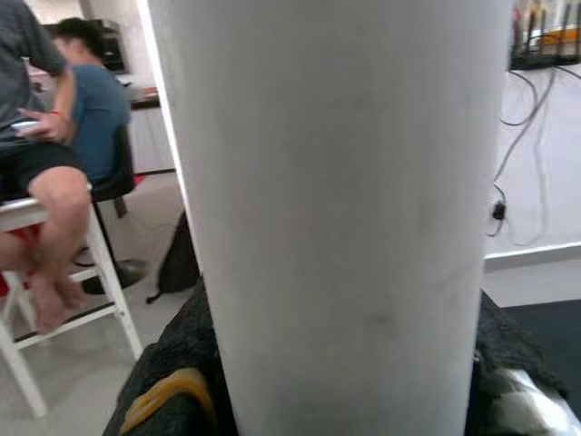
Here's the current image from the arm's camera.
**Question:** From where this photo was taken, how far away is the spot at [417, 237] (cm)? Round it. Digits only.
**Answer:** 5

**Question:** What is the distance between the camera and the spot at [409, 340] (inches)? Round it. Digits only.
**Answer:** 2

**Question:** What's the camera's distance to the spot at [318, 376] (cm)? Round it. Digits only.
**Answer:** 6

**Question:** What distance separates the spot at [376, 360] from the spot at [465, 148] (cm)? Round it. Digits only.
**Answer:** 3

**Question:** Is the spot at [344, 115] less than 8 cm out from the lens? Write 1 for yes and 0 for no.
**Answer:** 1

